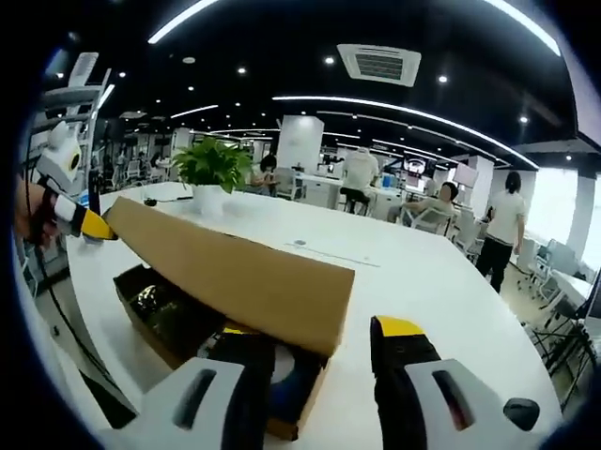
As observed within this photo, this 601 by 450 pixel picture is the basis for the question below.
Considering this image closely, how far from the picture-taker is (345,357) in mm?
207

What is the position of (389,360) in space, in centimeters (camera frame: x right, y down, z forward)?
(2.9, 5.1, 6.0)

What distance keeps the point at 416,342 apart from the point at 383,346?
0.052 ft

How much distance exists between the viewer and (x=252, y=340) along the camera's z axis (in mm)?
78

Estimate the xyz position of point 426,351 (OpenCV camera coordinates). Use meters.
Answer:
(0.048, 0.052, 0.062)

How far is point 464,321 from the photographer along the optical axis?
17.4cm

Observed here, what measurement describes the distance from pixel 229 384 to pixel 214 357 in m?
0.018

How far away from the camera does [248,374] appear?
2.15 inches

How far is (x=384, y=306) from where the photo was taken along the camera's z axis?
0.817 feet

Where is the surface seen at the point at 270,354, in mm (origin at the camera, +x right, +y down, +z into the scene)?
(-19, 55, 72)

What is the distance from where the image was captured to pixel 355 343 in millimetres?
219

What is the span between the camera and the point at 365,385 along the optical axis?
0.161 m

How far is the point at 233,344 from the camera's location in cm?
7.0

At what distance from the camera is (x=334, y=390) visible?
0.563ft

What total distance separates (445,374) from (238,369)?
0.074 meters
